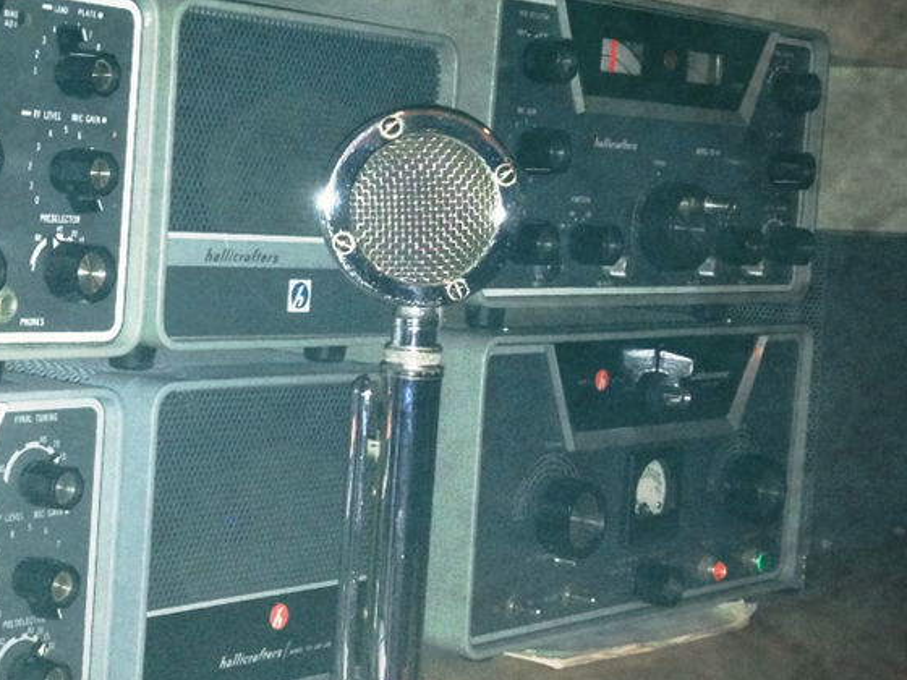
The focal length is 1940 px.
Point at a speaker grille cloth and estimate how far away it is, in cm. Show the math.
Pixel: (276, 115)
Opposite edges: (170, 190), (415, 41)
Size in the image = √((415 − 170)² + (190 − 41)²) = 287 px
Physical size ≈ 14.5 cm
Depth = focal length × physical size / size in the image = 1940 × 14.5 / 287 = 98.0 cm
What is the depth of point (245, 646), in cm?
98.0
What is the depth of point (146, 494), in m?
0.927
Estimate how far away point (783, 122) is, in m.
1.271
